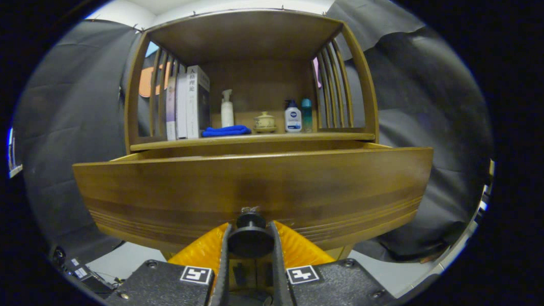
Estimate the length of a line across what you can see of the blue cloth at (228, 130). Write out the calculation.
Actual size ~ 14.0 cm
Edges: (203, 132), (249, 129)
Apparent size = sqrt((249 - 203)**2 + (132 - 129)**2) = 46 px
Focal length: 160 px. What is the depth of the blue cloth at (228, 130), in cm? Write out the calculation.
Distance from the camera = focal length * actual size / apparent size = 160 * 14.0 / 46 = 48.7 cm
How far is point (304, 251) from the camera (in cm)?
8.6
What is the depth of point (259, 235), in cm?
9.7
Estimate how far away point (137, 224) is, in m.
0.14
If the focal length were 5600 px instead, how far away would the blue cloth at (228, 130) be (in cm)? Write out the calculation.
Distance from the camera = focal length * actual size / apparent size = 5600 * 14.0 / 46 = 1704.3 cm
